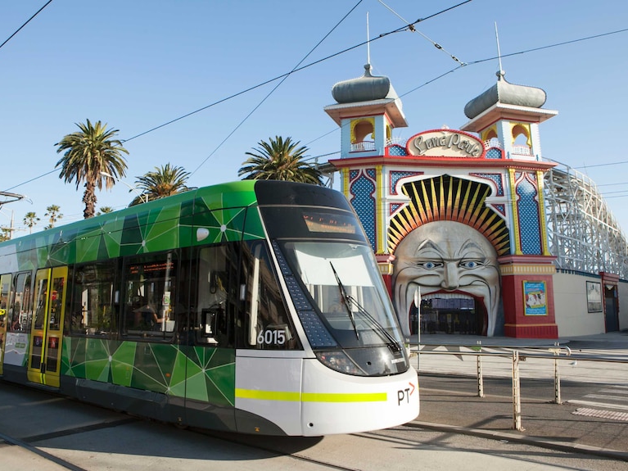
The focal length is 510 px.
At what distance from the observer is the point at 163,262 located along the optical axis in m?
8.01

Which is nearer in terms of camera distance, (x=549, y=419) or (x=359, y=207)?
(x=549, y=419)

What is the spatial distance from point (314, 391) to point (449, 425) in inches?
128

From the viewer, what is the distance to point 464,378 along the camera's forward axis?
1424cm

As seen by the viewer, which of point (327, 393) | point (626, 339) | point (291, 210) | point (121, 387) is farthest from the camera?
point (626, 339)

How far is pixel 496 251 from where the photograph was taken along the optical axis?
109ft

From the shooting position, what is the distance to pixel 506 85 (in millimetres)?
34385

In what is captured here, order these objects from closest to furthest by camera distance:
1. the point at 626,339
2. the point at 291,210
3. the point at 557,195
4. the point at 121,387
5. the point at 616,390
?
the point at 291,210
the point at 121,387
the point at 616,390
the point at 626,339
the point at 557,195

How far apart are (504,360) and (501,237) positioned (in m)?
15.0

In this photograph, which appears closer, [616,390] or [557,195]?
[616,390]

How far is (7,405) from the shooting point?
10447 millimetres

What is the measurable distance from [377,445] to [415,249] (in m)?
26.3

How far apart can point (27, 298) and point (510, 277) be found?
27.9 m

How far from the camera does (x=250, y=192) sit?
7176 mm

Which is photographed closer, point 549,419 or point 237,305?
point 237,305

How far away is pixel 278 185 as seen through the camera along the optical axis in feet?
24.2

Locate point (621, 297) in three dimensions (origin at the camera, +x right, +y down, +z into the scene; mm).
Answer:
(28485, 5771, 47123)

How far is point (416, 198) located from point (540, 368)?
1775 cm

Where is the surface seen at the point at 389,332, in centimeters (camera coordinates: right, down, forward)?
(101, 129, 682)

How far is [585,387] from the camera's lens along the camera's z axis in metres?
12.6

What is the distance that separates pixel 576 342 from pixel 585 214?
21.0 metres

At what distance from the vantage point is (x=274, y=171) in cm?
3471

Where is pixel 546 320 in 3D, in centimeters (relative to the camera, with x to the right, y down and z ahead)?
(1464, 536, 3203)
